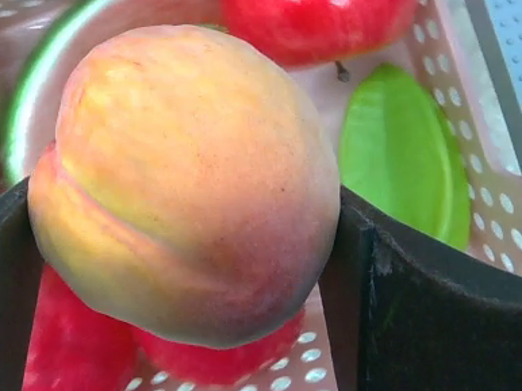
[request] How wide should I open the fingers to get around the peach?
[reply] 2.5 in
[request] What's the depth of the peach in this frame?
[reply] 3.9 in
